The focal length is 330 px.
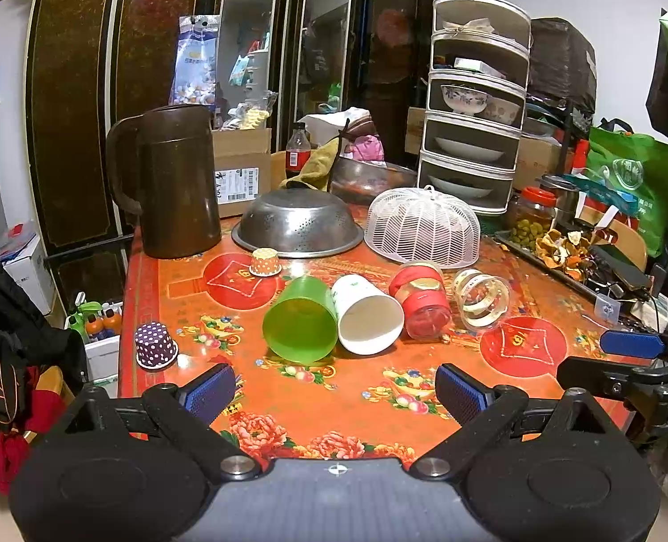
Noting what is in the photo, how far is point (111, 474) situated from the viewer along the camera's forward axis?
0.045 meters

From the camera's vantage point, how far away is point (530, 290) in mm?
499

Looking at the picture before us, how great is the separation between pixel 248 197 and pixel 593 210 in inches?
40.97

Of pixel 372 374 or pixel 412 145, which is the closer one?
pixel 372 374

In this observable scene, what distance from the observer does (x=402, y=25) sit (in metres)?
1.142

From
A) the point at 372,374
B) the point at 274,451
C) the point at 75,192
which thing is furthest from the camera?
the point at 75,192

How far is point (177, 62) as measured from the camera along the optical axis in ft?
2.630

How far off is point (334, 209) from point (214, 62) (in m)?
0.741

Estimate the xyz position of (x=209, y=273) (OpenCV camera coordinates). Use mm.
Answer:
(-191, 2, 482)

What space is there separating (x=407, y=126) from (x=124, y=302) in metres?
1.354

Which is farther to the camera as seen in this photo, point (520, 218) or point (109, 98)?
point (109, 98)

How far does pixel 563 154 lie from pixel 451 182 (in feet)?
1.881

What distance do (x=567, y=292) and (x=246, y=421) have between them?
57.6cm

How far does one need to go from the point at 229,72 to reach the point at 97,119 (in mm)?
468

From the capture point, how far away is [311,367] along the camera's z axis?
32.5 centimetres

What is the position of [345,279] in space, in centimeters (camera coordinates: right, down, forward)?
(1.3, 1.0, 38.0)

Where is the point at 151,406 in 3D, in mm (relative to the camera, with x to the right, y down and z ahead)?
(-50, 36, 75)

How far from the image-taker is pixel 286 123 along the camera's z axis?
1144 millimetres

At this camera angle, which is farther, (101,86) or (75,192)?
(75,192)

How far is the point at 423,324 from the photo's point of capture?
13.85 inches

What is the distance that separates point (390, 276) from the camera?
506mm

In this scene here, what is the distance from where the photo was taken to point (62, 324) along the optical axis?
90.2cm

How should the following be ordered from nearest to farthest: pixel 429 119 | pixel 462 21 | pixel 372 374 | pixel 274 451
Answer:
pixel 274 451, pixel 372 374, pixel 462 21, pixel 429 119
